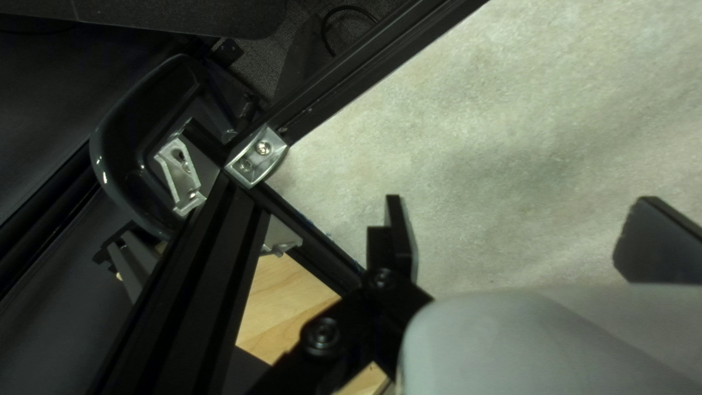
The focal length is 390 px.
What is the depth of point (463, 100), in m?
0.214
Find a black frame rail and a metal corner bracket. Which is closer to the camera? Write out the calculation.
Black frame rail: pixel (366, 67), depth ~ 20.4 cm
Metal corner bracket: pixel (256, 155), depth ~ 22.6 cm
Compare the depths: 20.4 < 22.6
Closer to the camera: black frame rail
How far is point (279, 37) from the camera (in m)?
1.083
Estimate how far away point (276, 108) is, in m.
0.223
